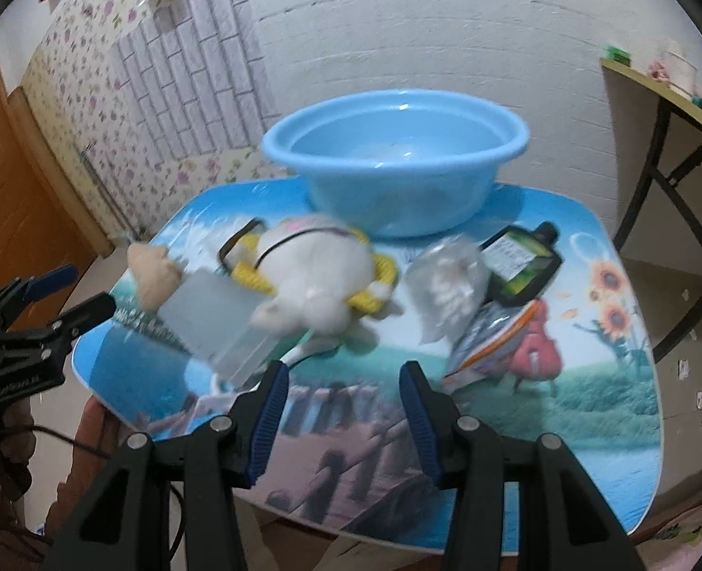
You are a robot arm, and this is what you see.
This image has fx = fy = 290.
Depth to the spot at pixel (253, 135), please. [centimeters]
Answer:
79.4 centimeters
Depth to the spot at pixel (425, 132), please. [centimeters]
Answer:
32.4 centimeters
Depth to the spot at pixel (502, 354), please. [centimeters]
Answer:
14.5 centimeters
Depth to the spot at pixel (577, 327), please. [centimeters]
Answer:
16.9 centimeters
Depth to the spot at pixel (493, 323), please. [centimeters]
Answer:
14.7 centimeters
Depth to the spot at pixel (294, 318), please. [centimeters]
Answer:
14.9 centimeters
